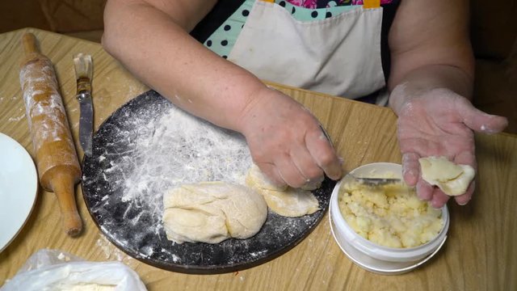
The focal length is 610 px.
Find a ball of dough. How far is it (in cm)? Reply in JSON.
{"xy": [212, 212], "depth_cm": 94.2}
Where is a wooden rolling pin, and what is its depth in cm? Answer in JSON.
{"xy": [50, 132], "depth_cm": 101.7}
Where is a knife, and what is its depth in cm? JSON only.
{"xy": [85, 99], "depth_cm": 110.6}
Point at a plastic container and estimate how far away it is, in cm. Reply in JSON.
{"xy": [373, 250], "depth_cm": 88.0}
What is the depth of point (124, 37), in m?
1.044
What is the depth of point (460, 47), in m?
1.147
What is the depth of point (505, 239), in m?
0.975
